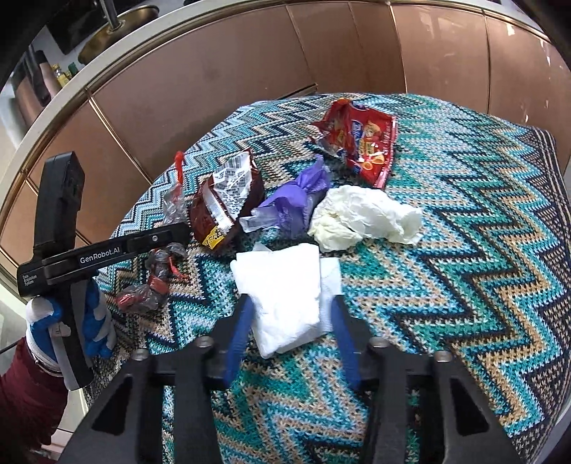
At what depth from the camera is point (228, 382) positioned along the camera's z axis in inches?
2.49

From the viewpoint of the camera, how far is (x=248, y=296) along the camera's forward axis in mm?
115

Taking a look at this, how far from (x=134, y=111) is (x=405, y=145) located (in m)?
0.542

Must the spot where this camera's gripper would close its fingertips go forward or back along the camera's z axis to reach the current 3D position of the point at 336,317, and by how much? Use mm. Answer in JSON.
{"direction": "back", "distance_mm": 27}

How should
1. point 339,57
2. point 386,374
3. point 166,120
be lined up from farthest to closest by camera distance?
point 339,57 > point 166,120 > point 386,374

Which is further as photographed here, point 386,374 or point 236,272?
point 236,272

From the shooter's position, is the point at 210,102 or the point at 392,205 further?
the point at 210,102

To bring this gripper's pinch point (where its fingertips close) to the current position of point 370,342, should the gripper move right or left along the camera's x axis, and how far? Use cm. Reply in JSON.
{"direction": "right", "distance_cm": 3.0}

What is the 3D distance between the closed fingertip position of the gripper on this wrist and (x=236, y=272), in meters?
0.041

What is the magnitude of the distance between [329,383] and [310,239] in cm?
9.7

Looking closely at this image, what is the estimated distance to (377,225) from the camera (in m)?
0.128

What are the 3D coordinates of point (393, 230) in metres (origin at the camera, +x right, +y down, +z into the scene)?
(0.063, -0.008, 0.124)

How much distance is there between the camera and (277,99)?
0.542 metres

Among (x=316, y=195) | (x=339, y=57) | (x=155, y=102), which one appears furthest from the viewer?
(x=339, y=57)

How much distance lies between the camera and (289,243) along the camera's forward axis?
16.2cm

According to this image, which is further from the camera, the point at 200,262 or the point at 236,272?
the point at 200,262

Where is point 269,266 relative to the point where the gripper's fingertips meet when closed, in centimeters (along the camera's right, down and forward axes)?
(-1.4, -2.2, 0.4)

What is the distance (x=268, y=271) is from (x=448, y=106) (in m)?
0.318

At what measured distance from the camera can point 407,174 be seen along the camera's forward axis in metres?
0.166

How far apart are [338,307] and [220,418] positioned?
0.335ft

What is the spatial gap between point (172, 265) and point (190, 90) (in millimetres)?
462

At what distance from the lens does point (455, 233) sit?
0.398 ft

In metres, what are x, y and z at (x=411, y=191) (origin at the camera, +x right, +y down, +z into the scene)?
(0.096, -0.041, 0.154)

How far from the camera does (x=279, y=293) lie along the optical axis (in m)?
0.119

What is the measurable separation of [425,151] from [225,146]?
0.940ft

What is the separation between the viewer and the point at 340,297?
11.1 cm

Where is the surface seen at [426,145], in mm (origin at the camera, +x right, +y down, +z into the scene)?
(139, -100, 179)
